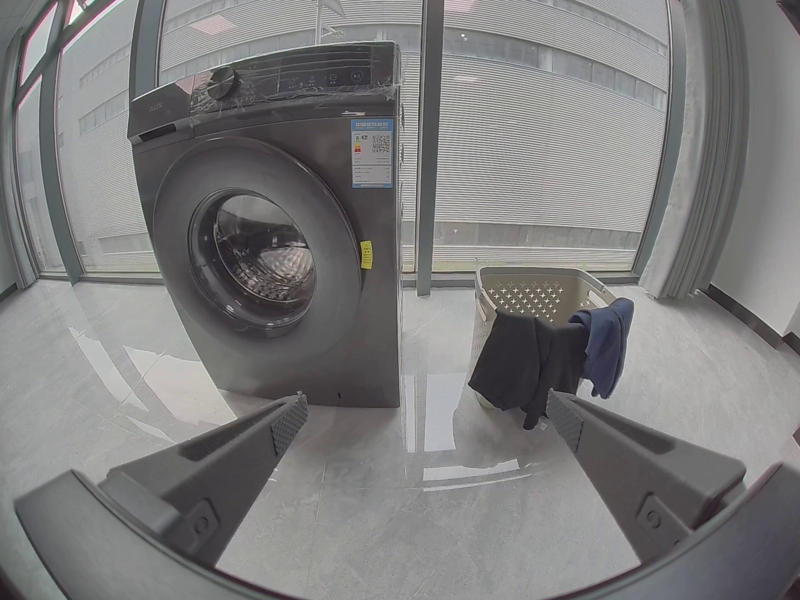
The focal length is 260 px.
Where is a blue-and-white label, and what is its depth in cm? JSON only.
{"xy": [374, 152], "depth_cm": 38.4}
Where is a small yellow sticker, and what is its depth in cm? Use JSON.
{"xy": [365, 253], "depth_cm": 46.1}
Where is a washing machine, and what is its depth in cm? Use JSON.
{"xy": [272, 227], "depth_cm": 47.6}
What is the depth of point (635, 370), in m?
0.772
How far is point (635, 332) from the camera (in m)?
0.983
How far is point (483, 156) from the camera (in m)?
1.138
